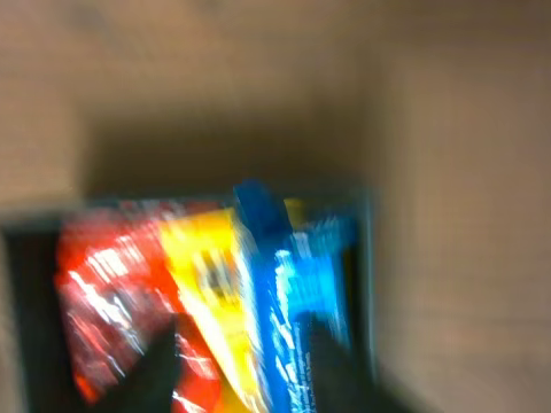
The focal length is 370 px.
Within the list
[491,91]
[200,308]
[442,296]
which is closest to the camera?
[200,308]

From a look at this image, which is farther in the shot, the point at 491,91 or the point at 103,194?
the point at 103,194

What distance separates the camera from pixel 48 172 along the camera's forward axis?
259mm

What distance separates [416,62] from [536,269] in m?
0.143

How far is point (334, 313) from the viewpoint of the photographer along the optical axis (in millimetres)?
181

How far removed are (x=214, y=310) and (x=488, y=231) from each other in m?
0.170

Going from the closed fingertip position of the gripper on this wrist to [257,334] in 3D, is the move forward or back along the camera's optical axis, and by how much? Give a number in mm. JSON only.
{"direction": "forward", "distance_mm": 95}

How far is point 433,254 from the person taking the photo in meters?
0.242

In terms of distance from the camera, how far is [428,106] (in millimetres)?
229

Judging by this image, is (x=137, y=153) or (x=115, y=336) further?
(x=137, y=153)

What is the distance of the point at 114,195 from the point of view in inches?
10.10

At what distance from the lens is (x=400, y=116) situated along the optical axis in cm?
23.2

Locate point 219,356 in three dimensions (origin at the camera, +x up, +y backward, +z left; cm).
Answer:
(-8.5, -21.0, 3.2)

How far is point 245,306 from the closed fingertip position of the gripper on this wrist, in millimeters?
113

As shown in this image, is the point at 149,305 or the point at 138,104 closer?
the point at 149,305

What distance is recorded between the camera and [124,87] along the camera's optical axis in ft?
0.801

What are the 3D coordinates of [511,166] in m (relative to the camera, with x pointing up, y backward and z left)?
(0.023, -0.230, -0.137)

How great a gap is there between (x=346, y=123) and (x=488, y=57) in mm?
85

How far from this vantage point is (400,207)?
0.239 m

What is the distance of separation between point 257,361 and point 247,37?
0.193 meters

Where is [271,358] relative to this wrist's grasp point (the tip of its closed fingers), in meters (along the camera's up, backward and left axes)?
(-0.042, -0.094, -0.007)

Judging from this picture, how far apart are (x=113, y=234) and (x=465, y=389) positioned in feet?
0.808

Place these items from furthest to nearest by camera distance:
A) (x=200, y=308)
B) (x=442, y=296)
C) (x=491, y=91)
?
(x=442, y=296), (x=491, y=91), (x=200, y=308)

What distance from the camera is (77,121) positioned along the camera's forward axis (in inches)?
9.87

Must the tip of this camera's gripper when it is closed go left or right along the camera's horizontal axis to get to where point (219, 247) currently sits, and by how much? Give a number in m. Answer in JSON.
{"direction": "left", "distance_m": 0.022}

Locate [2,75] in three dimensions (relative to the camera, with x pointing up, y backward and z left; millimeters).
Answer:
(96, -251, 199)

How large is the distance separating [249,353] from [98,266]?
10.5 cm
